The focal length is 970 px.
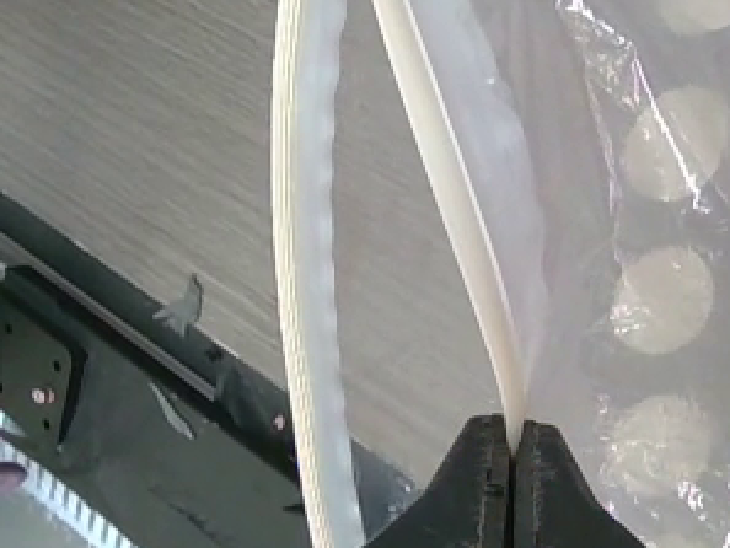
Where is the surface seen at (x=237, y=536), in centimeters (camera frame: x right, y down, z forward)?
(-6.3, 13.3, 49.8)

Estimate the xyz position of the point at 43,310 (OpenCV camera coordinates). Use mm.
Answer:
(-169, 21, 550)

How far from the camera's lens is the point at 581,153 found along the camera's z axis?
0.28 metres

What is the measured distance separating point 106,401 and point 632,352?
1.128 feet

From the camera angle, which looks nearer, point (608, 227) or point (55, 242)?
point (608, 227)

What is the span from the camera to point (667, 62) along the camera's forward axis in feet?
0.89

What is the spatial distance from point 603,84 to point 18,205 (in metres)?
0.37

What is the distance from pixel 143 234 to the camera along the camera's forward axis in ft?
1.62

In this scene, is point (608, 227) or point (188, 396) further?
point (188, 396)

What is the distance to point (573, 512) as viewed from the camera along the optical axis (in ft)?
0.32

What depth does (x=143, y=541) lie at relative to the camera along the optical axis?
0.54 meters

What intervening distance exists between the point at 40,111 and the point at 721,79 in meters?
0.37

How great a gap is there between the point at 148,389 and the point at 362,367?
13.9 centimetres

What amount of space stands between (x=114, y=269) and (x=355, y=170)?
0.545ft

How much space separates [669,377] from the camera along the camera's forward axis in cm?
26.6

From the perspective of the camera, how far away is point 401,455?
1.400 feet

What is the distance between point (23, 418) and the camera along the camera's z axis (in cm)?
57.6

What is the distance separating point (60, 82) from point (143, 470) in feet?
0.66

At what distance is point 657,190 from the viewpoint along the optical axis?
0.889 ft

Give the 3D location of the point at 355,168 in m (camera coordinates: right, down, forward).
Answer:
(-0.003, -0.043, 0.408)
